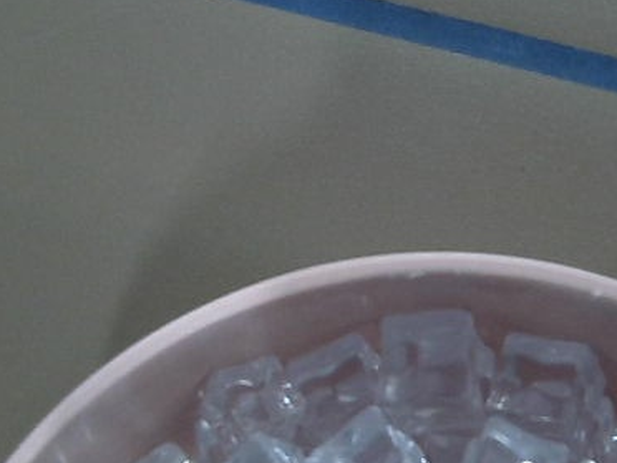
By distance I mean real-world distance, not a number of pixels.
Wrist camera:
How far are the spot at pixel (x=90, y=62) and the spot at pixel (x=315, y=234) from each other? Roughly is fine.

roughly 9 centimetres

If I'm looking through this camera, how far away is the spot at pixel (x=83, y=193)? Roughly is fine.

It's roughly 24 centimetres from the lens.

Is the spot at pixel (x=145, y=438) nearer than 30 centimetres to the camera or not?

yes

